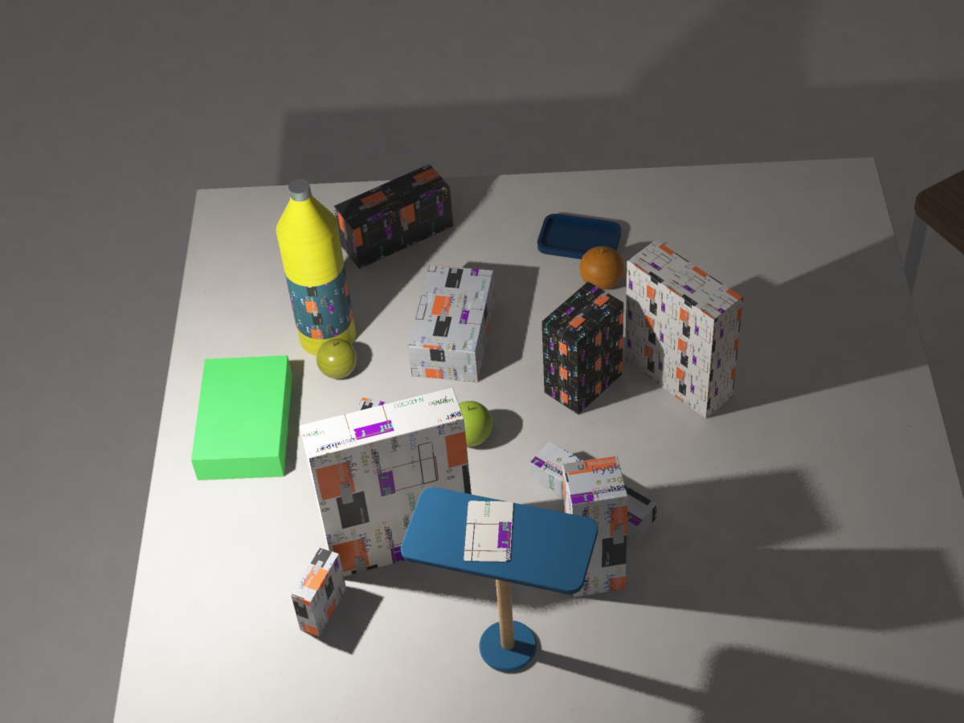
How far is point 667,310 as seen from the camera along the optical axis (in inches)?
86.57

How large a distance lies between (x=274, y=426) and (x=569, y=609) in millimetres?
504

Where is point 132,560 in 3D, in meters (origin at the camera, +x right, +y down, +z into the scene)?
(-0.697, 0.396, 3.139)

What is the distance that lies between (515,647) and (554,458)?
289 millimetres

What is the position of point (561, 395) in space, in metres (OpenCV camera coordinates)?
(0.116, 0.050, 2.301)

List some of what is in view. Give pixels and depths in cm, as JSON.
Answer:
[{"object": "box", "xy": [681, 328], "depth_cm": 219.6}]

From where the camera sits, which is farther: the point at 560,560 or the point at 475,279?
the point at 475,279

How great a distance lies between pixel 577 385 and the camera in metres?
2.251

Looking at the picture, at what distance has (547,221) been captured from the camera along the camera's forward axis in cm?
255.5

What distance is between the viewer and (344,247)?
2.542 meters

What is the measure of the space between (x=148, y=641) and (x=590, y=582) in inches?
23.21

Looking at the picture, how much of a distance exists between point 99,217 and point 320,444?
2045 mm

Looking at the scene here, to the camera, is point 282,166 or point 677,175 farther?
point 282,166

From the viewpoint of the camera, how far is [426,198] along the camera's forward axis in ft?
8.193

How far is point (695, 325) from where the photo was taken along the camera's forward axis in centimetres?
216.6

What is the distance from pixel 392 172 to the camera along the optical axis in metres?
3.855

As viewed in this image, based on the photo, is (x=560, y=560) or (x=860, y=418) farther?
(x=860, y=418)

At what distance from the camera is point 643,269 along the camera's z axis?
219.2 centimetres
